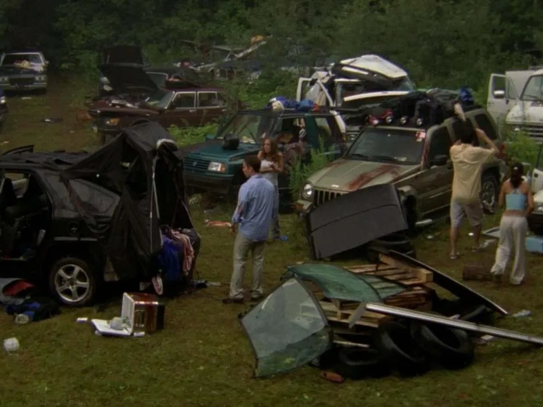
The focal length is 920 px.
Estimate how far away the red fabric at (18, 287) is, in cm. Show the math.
Edges: (2, 289), (34, 287)
Real size ≈ 35.9 cm
Size in the image = √((34 − 2)² + (289 − 287)²) = 32 px
Depth = focal length × real size ÷ size in the image = 920 × 35.9 ÷ 32 = 1032.1 cm
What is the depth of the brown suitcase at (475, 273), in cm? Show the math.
Edges: (461, 274), (491, 274)
Real size ≈ 36.0 cm
Size in the image = 491 − 461 = 30 px
Depth = focal length × real size ÷ size in the image = 920 × 36.0 ÷ 30 = 1104.0 cm
